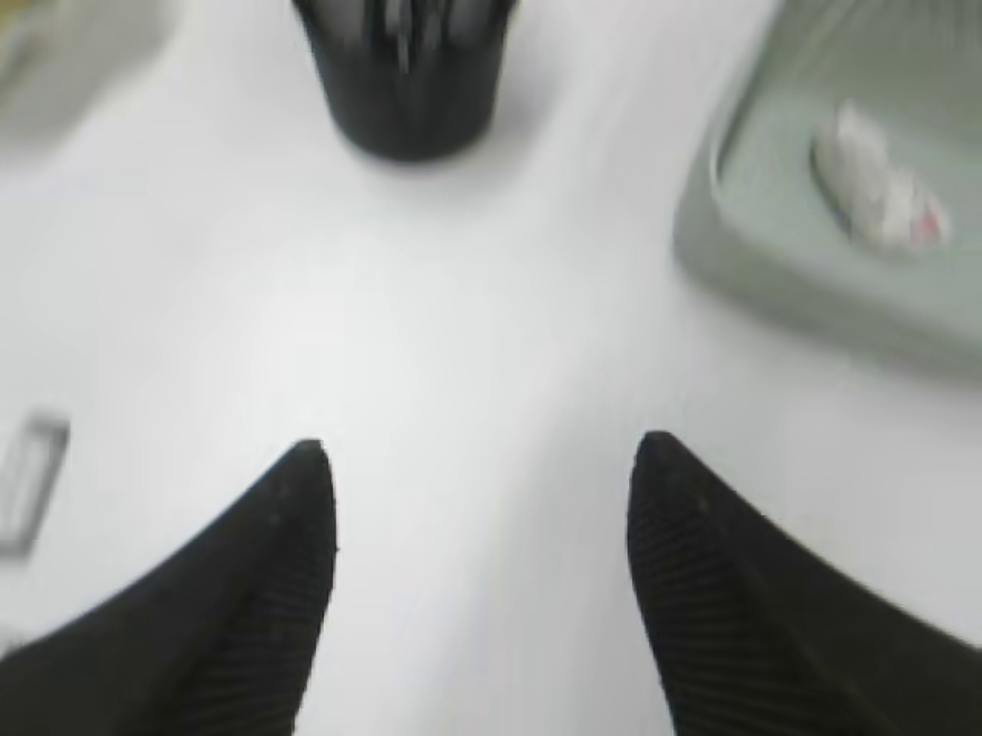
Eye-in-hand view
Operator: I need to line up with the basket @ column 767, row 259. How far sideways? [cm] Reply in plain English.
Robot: The TCP must translate sideways to align with the basket, by 9.9 centimeters right.
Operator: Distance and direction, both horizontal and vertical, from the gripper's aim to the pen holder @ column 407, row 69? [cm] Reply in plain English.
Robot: In the wrist camera view, aligning the jaws with the pen holder takes a move of 2.4 centimeters left and 5.0 centimeters up.
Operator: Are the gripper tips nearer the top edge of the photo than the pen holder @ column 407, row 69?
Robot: No.
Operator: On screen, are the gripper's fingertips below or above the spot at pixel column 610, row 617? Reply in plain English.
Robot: The gripper's fingertips appear above the spot at pixel column 610, row 617 in the camera image.
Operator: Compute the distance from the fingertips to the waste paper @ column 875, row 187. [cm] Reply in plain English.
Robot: Right now, the waste paper is 27.6 centimeters from the gripper tips.
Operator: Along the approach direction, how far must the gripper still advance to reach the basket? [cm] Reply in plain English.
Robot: The remaining forward travel before the fingers are even with the basket is 14.4 centimeters.
